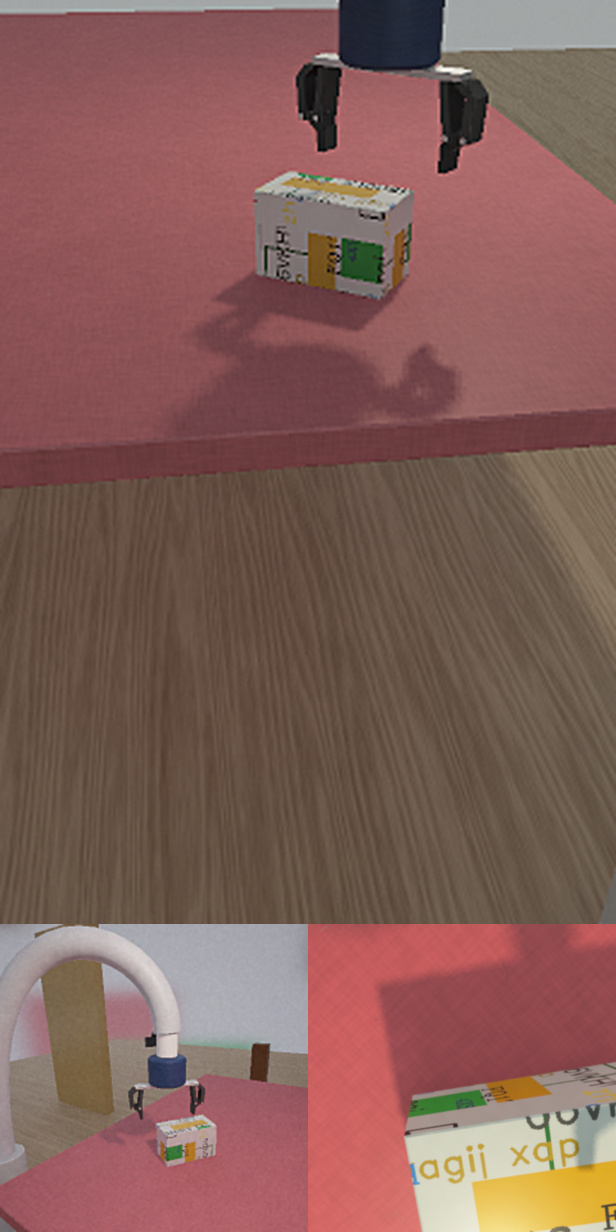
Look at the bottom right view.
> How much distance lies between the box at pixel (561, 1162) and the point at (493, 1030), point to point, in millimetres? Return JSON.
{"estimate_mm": 90}
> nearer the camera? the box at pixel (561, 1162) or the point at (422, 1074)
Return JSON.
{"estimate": "box at pixel (561, 1162)"}
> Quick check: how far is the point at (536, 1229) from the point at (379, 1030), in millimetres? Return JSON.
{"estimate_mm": 129}
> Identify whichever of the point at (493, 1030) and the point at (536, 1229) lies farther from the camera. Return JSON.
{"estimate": "point at (493, 1030)"}
